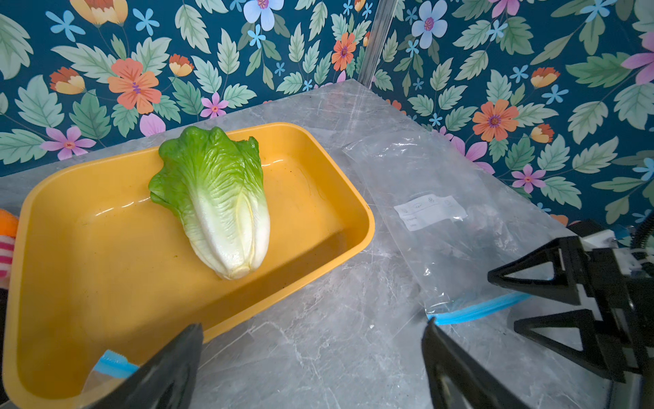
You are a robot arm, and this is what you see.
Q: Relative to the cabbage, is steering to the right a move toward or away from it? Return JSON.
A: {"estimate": "away from"}
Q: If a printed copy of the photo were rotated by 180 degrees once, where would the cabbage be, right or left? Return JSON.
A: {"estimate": "right"}
